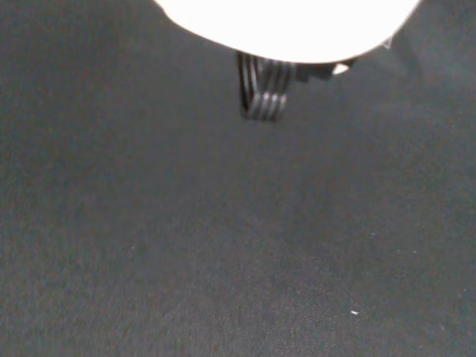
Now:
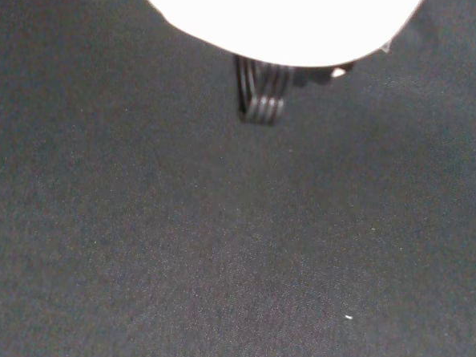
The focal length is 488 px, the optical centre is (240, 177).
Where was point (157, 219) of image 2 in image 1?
[185, 227]
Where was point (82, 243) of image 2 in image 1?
[121, 248]
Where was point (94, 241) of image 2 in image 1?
[131, 247]
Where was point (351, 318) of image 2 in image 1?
[356, 313]
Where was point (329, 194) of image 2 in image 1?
[333, 203]
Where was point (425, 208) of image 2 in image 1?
[418, 215]
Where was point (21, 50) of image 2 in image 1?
[73, 88]
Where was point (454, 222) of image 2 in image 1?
[444, 227]
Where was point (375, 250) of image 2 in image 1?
[375, 252]
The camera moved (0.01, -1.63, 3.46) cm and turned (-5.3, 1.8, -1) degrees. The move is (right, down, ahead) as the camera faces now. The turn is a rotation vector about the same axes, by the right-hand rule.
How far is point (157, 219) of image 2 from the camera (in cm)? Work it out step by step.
Match in image 1: (185, 227)
Lens distortion: small
Without the rotation = (185, 227) rotated by (5.3, -1.8, 1) degrees = (169, 181)
Disparity in y = 181 - 219 = -38 px
Pixels from centre = 181 - 177 = 4 px
Depth = (focal length * move down - pixels from centre * move ahead) / disparity = (488 * (-1.63) - 4 * 3.46) / (-38) = (-795.44 - 13.84) / (-38) = -809.28 / (-38) = 21.3 cm
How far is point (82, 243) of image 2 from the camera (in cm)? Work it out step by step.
Match in image 1: (121, 248)
Lens distortion: small
Without the rotation = (121, 248) rotated by (5.3, -1.8, 1) degrees = (105, 201)
Disparity in y = 201 - 243 = -42 px
Pixels from centre = 201 - 177 = 24 px
Depth = (focal length * move down - pixels from centre * move ahead) / disparity = (488 * (-1.63) - 24 * 3.46) / (-42) = (-795.44 - 83.04) / (-42) = -878.48 / (-42) = 20.9 cm
